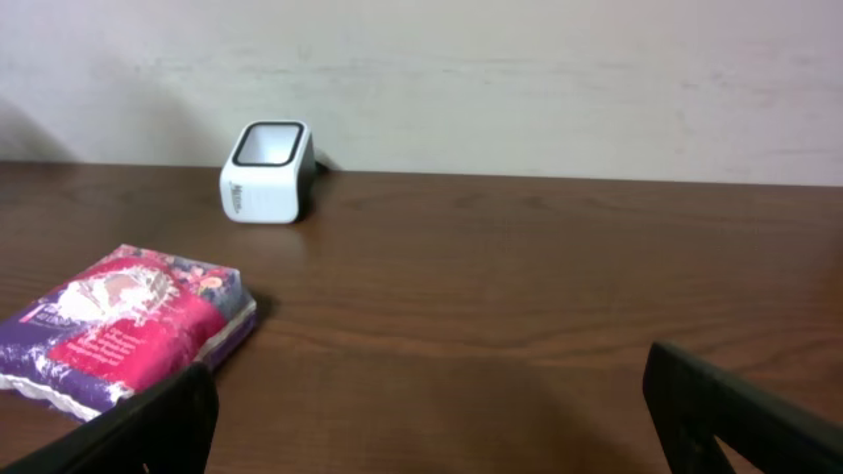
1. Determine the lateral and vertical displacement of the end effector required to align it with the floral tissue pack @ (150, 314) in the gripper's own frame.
left 0.174 meters and down 0.090 meters
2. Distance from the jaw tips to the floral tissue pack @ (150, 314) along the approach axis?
0.156 meters
